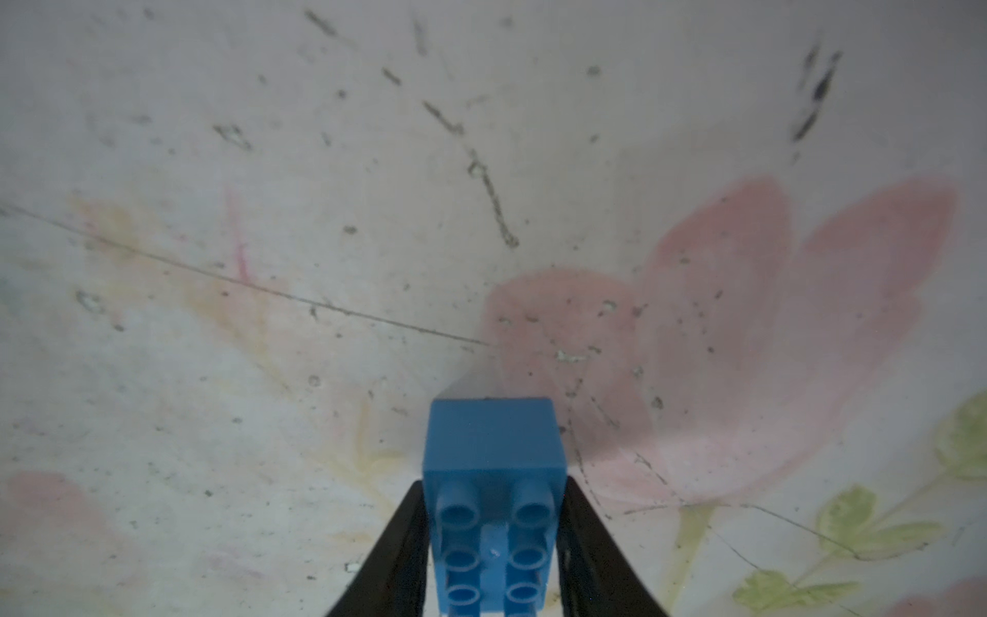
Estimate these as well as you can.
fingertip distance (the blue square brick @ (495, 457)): 26 mm
